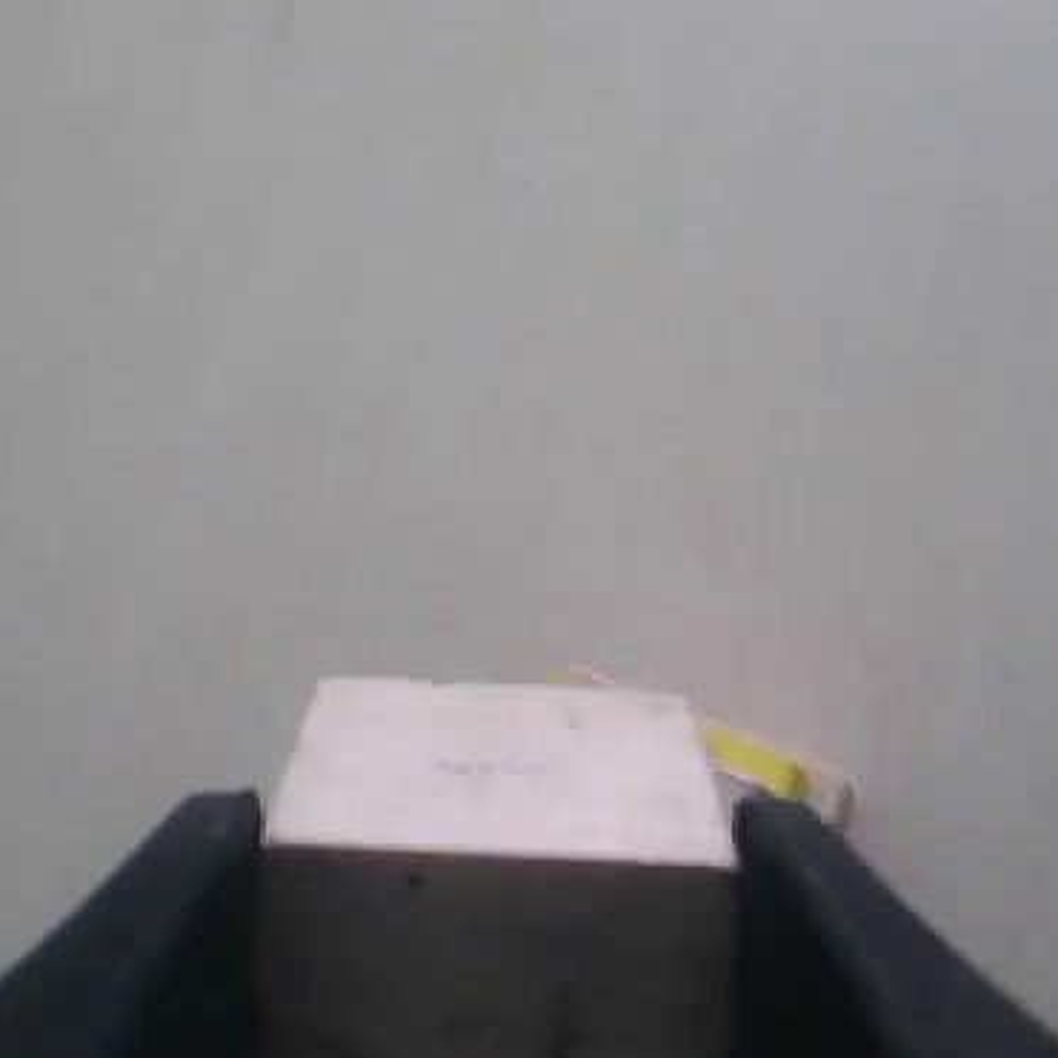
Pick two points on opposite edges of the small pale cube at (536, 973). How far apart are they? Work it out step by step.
Physical size ≈ 3.7 cm
Edges: (260, 965), (726, 980)
Size in the image = √((726 − 260)² + (980 − 965)²) = 466 px
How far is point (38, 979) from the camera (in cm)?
8.6
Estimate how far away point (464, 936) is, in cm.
9.2
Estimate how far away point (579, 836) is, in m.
0.111
